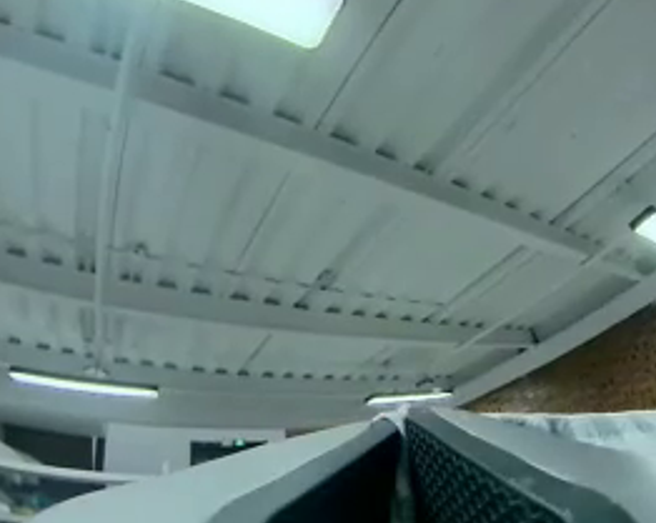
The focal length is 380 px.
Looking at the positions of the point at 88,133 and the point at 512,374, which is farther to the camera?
the point at 512,374

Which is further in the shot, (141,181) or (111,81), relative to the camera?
(141,181)

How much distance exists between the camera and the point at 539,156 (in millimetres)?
1762

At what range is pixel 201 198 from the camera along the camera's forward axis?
71.49 inches

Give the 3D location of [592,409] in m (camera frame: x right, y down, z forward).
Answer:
(2.633, 1.590, 3.192)

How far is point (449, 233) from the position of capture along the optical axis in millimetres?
2256

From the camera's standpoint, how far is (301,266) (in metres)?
2.386

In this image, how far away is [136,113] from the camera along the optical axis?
1165 mm

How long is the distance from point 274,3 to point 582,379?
13.911 ft

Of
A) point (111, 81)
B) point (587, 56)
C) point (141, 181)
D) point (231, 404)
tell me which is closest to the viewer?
point (111, 81)

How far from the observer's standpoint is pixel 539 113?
5.013 feet

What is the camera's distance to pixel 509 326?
3.822 meters

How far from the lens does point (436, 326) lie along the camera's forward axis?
3397 mm

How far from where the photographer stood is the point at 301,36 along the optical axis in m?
0.805

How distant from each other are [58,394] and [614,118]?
4.970 metres

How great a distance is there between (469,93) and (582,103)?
2.105 ft

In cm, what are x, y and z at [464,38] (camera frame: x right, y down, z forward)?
(50.6, -85.1, 121.9)

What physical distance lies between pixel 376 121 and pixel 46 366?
140.10 inches

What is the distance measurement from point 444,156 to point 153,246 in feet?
5.422

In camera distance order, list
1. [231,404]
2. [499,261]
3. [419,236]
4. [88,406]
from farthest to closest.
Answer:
[231,404] > [88,406] > [499,261] > [419,236]

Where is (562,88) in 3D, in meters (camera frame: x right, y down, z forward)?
(1.066, -0.789, 1.409)

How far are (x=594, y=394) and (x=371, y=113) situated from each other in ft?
11.959

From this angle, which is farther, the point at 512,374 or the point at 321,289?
the point at 512,374
